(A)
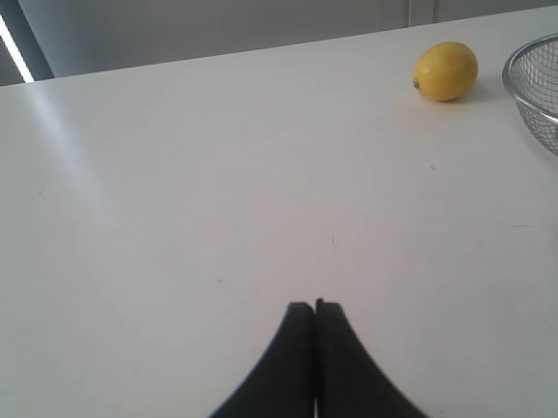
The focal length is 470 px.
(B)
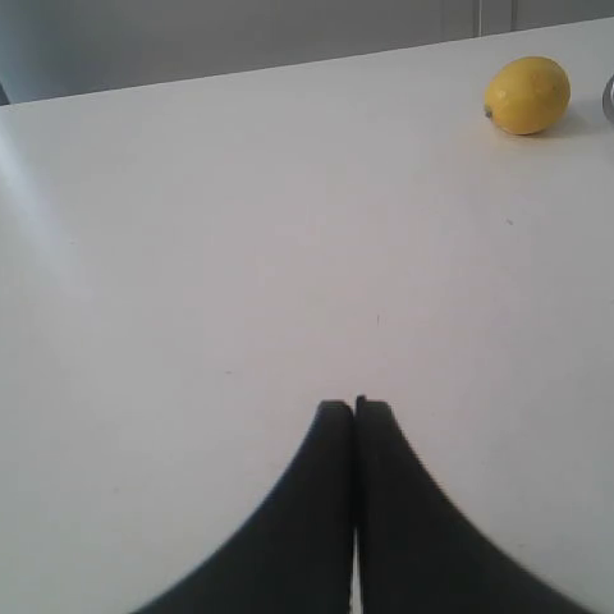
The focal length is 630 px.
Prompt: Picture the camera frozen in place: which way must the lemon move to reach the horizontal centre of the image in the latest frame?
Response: left

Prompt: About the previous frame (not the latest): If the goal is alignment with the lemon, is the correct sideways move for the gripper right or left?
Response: right

